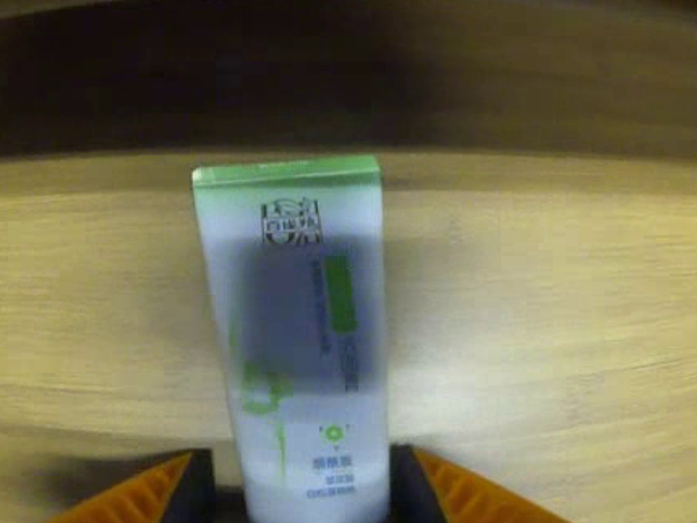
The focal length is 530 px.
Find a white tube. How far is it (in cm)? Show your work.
Location: (302, 360)
Endpoints: (228, 397), (387, 388)
Apparent size = √((387 - 228)² + (397 - 388)²) = 159 px
True size ≈ 3.8 cm
Depth = focal length × true size / apparent size = 530 × 3.8 / 159 = 12.7 cm
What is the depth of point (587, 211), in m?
0.157
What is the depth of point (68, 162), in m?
0.157
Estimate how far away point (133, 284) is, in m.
0.151
